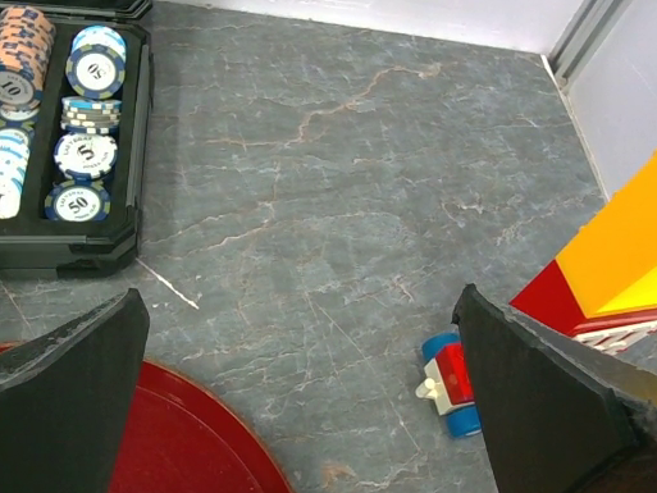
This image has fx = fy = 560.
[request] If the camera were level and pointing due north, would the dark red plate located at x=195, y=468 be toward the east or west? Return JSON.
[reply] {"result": "west"}
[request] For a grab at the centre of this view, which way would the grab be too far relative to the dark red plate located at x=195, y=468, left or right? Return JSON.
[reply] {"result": "right"}
